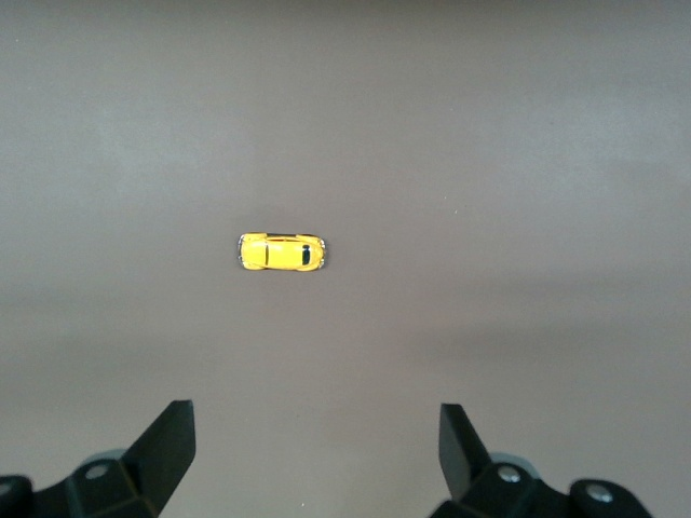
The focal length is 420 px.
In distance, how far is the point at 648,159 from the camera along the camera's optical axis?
0.537 metres

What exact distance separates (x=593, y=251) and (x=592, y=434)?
26.4cm

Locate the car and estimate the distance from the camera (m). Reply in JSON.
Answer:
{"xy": [283, 253], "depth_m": 0.522}

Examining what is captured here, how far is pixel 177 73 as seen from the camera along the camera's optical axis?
20.52 inches

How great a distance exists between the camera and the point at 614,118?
0.530 metres

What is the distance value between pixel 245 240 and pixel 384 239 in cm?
18.0

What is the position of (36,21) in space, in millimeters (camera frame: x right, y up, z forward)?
(-384, 296, 512)

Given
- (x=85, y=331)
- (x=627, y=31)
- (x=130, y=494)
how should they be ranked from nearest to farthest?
(x=130, y=494) < (x=627, y=31) < (x=85, y=331)

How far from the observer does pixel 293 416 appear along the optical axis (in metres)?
0.589

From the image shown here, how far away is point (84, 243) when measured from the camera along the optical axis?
553mm

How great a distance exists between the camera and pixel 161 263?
55.7 centimetres

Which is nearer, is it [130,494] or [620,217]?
[130,494]

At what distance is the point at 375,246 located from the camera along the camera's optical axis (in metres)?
0.555

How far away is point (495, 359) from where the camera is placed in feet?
1.891

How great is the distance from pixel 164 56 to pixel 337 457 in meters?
0.584

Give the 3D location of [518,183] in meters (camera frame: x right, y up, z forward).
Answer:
(0.222, 0.100, 0.542)

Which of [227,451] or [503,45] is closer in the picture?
[503,45]

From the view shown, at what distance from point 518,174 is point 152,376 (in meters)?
0.567
